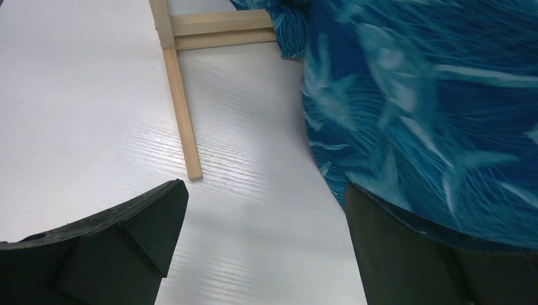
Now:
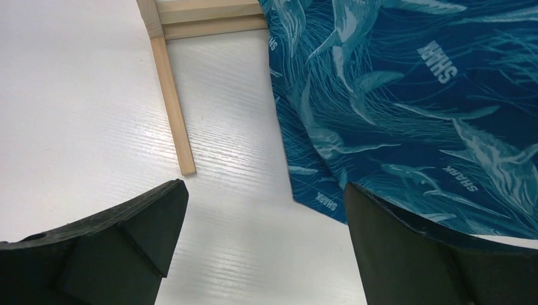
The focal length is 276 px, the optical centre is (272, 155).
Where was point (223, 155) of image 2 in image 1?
[229, 161]
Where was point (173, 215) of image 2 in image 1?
on the gripper
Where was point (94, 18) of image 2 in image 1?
[111, 29]
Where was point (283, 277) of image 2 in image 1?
[285, 283]
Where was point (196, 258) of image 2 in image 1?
[200, 261]
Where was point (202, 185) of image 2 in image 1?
[208, 190]
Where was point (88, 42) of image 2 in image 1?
[104, 52]
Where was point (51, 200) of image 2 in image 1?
[63, 201]
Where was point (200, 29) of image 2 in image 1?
[210, 41]
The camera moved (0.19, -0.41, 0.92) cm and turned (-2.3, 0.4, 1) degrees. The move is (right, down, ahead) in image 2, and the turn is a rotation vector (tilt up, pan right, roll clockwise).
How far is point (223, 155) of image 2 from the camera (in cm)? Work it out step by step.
In image 1: (229, 161)
Lens distortion: small
Corrected for the turn = (229, 161) rotated by (2.3, -0.4, -1) degrees = (227, 151)
Shift in x = 227 - 223 = 4 px, too small to triangulate
Estimated depth ≈ 27.3 cm
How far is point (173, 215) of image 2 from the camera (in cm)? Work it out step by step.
In image 1: it moves with the camera, so can't triangulate
Estimated depth ≈ 13.0 cm
